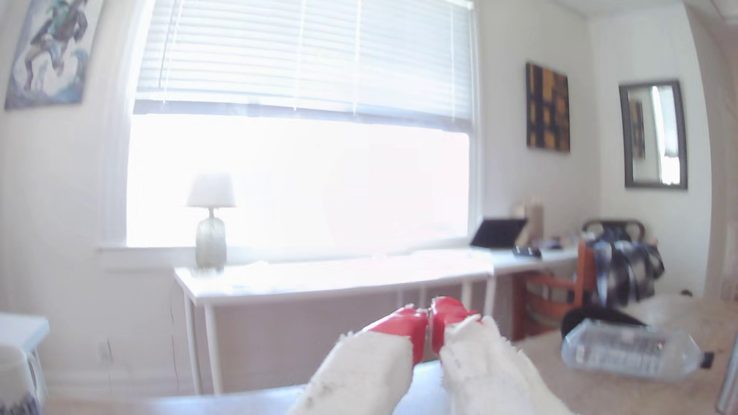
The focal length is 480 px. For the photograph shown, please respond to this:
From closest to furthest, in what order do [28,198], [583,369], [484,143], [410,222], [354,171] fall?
[583,369]
[28,198]
[354,171]
[410,222]
[484,143]

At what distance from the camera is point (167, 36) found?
1628mm

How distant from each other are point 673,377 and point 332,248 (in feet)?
5.42

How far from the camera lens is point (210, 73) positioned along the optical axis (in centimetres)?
173.9

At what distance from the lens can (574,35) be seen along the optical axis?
299.5cm

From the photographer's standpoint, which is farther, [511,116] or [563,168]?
[563,168]

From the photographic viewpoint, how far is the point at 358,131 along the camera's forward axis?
209.4 centimetres

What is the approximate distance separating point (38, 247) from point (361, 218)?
1489 mm

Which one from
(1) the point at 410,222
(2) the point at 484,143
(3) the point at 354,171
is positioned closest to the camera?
(3) the point at 354,171

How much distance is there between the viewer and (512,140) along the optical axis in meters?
2.61

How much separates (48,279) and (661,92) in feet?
12.27

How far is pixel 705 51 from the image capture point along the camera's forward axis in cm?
242.9

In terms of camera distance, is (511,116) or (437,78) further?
(511,116)

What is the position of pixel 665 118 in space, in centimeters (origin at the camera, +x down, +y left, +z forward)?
(-69.3, -194.7, 270.5)

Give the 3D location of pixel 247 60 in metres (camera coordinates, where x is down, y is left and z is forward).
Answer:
(-0.657, 0.585, 1.818)

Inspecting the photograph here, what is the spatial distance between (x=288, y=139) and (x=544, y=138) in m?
1.62

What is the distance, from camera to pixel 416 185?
2.26 meters

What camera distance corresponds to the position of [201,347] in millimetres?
1705

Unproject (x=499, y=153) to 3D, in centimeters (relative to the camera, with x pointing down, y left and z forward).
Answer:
(-35.0, -61.6, 254.7)

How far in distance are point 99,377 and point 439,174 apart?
6.200 ft

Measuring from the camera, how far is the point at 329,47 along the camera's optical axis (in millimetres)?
2005

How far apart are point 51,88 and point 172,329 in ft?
3.76

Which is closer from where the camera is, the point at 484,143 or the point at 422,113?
the point at 422,113
